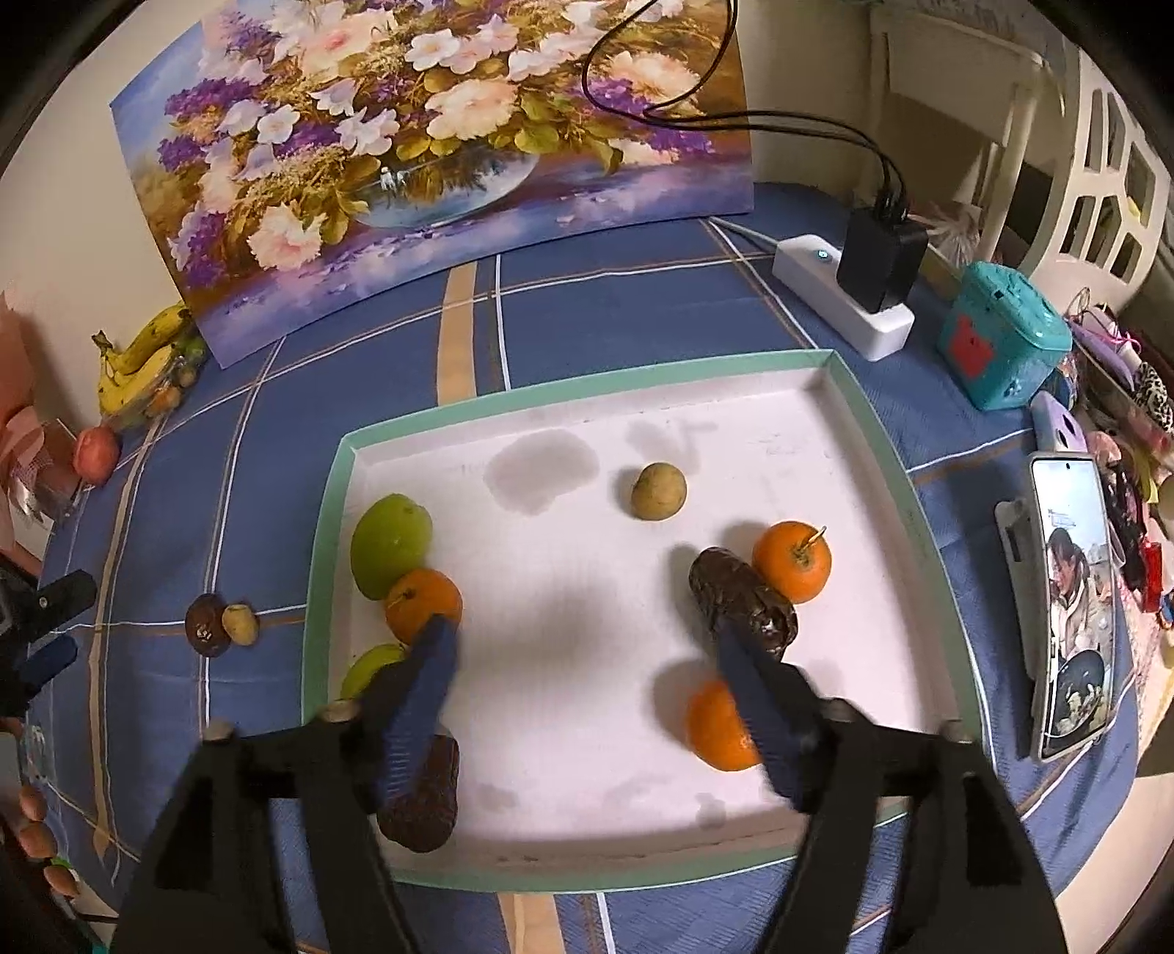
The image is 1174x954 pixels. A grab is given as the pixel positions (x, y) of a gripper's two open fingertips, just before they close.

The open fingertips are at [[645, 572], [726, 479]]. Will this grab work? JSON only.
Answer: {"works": false, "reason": "slips"}

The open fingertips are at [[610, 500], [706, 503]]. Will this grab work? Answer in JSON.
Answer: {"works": true}

